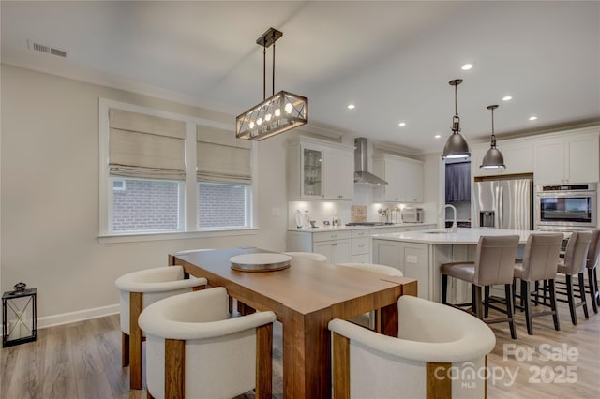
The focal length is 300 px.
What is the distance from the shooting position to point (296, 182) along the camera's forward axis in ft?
15.4

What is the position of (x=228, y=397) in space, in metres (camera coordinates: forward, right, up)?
(1.27, -0.31, -0.84)

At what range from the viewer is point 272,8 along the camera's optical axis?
83.0 inches

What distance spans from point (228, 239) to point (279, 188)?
3.80 ft

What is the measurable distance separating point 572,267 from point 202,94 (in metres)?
4.49

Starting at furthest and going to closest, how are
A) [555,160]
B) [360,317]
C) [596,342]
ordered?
1. [555,160]
2. [596,342]
3. [360,317]

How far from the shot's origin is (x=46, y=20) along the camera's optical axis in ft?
7.32

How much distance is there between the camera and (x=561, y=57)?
2.77m

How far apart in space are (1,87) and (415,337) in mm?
3938

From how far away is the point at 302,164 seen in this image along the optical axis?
15.4 ft

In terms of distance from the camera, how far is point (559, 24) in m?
2.29

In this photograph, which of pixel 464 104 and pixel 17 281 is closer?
pixel 17 281

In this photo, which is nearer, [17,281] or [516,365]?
[516,365]

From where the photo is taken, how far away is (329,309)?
1.23 m

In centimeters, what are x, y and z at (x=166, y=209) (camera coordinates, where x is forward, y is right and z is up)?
(374, -168, -12)

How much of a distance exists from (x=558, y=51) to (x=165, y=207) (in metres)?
4.38

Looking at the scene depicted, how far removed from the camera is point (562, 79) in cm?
323

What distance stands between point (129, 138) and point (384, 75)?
2.90 metres

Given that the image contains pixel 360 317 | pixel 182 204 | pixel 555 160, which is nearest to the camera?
pixel 360 317

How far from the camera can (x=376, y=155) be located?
6293 mm

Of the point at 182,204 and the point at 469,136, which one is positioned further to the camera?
the point at 469,136

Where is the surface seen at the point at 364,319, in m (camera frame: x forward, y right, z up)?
(1.98, 0.43, -0.80)

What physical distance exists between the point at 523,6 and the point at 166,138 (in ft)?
11.8
